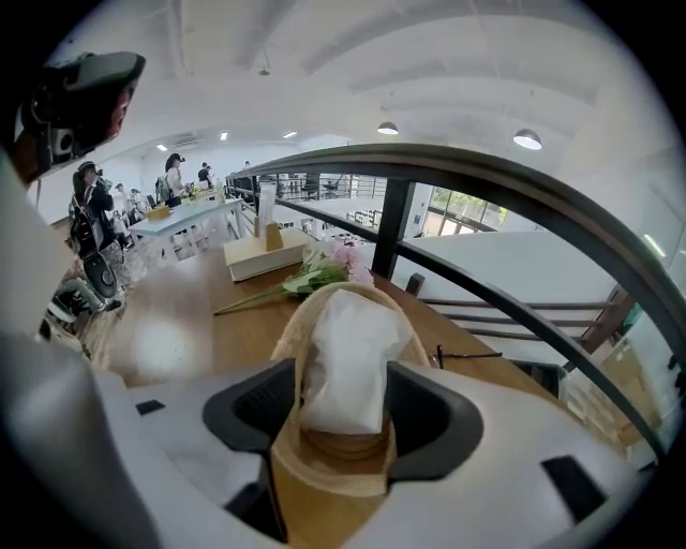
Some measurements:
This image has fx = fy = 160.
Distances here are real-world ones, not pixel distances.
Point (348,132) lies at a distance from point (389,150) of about 555 centimetres.
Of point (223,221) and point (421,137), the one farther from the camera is point (421,137).
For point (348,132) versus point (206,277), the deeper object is point (348,132).
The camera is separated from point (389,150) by 29 centimetres.
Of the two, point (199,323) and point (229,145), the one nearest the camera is point (199,323).
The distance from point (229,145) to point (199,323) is 817 centimetres.
